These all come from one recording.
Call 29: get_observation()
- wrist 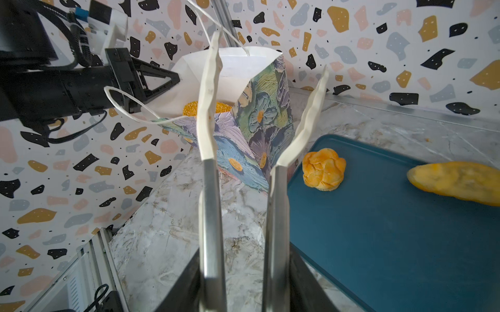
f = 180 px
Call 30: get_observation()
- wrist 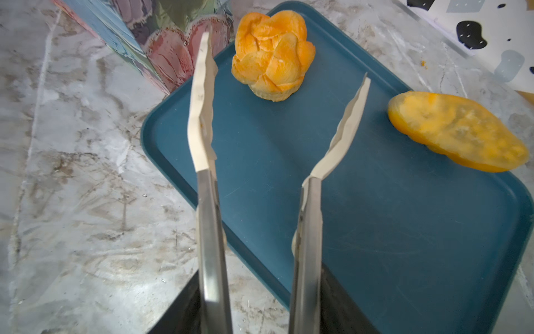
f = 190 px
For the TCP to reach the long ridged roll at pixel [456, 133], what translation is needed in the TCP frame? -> right by 0.199 m, up by 0.029 m and forward by 0.119 m
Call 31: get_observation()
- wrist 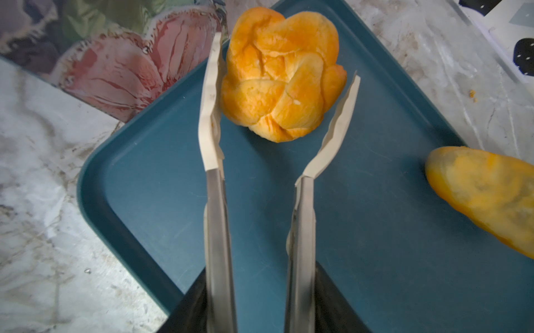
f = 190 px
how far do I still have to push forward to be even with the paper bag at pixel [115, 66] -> 0.051 m
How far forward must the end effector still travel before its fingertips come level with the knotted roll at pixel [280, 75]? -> 0.068 m
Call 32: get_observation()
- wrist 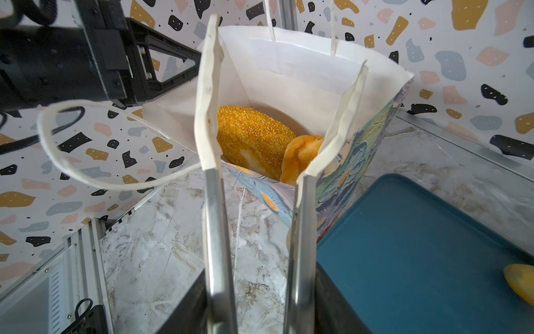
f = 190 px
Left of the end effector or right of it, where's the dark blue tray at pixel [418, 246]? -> right
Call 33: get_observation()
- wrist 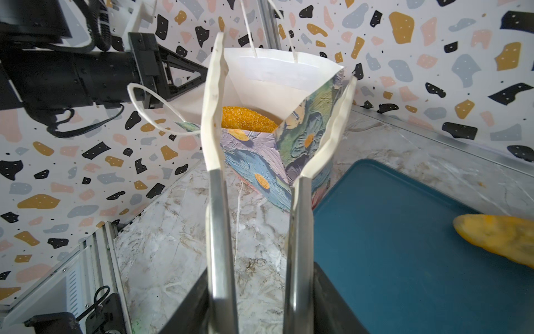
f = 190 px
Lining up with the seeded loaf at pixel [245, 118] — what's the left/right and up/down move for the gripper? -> left by 0.025 m and up by 0.010 m
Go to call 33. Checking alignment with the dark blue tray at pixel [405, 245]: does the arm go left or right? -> right
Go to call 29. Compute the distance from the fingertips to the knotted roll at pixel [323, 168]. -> 0.306 m
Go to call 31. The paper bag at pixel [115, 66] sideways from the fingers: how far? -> left by 0.077 m
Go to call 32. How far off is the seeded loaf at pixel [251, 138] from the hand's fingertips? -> 0.169 m
